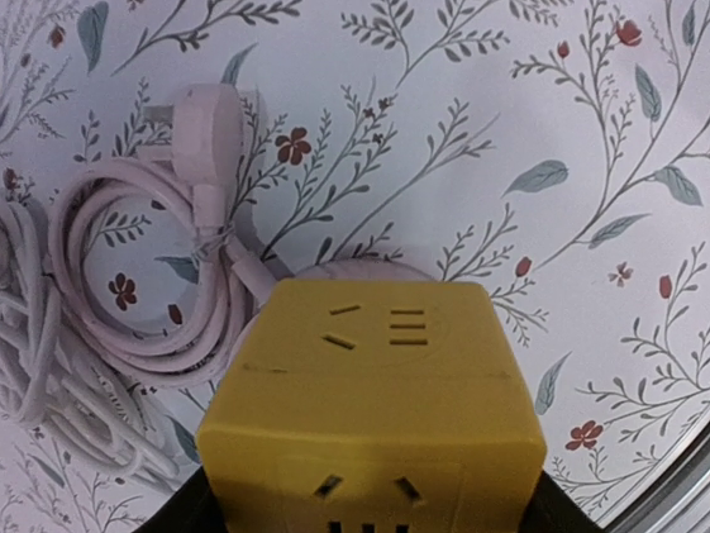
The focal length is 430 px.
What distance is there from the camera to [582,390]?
0.170 metres

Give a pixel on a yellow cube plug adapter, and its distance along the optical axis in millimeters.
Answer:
(372, 419), 65 millimeters

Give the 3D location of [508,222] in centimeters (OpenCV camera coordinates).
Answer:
(5.8, -1.7, 15.6)

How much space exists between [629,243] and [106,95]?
232 millimetres

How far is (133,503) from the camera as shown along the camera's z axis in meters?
0.221

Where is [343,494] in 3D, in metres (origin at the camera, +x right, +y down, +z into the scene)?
(-0.002, 0.038, 0.066)

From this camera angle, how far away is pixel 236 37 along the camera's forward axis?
148 mm

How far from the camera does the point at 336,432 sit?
0.205 ft

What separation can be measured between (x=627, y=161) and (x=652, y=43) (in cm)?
5.3

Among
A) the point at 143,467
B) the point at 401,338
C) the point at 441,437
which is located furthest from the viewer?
the point at 143,467

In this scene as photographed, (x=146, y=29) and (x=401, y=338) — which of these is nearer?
(x=401, y=338)

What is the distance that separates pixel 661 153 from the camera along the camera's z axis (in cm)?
14.1

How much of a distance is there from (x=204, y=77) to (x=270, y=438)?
0.473ft

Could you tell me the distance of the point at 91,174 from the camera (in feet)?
0.518

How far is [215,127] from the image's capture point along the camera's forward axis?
13.5 cm

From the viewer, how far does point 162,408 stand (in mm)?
196

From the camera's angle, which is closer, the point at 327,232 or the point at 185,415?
the point at 327,232

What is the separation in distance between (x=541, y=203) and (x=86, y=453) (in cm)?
24.9
